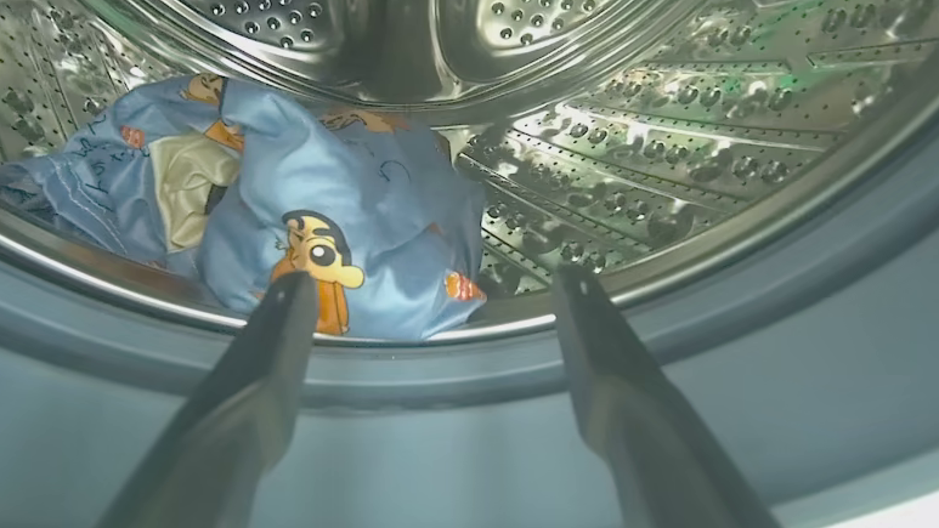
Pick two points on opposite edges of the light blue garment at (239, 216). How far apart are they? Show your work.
Real span ≈ 7.5 cm
Opposite edges: (221, 301), (267, 89)
Span in pixels = √((267 − 221)² + (301 − 89)²) = 217 px
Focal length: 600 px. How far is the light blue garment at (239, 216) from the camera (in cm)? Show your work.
Depth = focal length × real span ÷ span in pixels = 600 × 7.5 ÷ 217 = 20.7 cm
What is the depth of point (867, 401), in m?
0.143
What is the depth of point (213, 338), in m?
0.196
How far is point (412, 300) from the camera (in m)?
0.206
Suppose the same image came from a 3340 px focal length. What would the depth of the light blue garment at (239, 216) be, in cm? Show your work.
Depth = focal length × real span ÷ span in pixels = 3340 × 7.5 ÷ 217 = 115.4 cm
